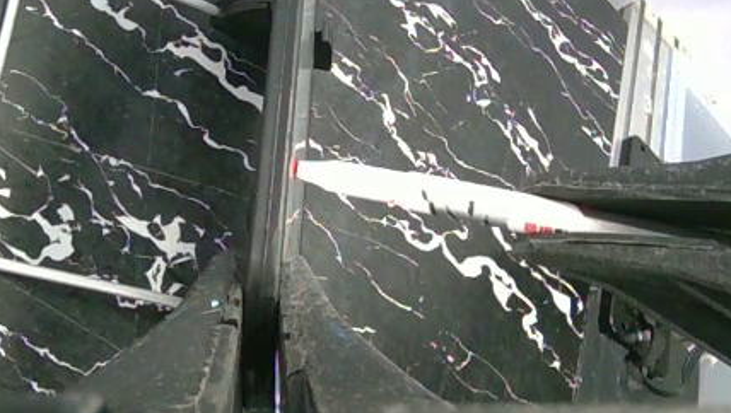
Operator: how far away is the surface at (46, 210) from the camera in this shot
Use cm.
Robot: 28.8cm
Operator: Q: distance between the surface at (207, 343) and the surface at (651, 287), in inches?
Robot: 5.9in
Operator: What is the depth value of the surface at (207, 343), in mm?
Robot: 92mm
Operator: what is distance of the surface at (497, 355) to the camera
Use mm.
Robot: 448mm
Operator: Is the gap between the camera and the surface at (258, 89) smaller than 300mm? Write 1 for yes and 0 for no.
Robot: 0
